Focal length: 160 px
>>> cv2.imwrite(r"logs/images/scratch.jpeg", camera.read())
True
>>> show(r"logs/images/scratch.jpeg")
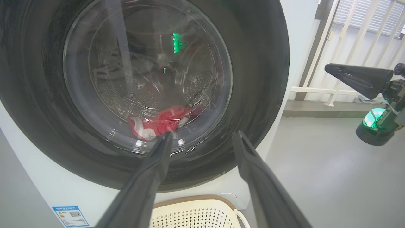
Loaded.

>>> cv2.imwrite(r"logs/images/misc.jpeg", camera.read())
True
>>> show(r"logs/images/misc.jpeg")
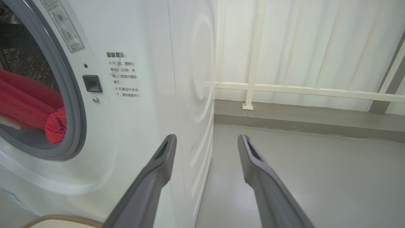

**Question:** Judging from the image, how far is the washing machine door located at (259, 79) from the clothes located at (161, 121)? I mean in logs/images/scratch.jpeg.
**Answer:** 25.7 cm

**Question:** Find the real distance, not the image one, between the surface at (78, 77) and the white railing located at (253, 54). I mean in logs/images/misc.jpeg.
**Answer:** 86.0 cm

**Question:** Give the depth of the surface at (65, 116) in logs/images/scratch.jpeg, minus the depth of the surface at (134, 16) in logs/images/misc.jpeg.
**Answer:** 14.3 cm

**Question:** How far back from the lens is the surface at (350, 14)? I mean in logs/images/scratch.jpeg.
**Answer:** 106.3 cm

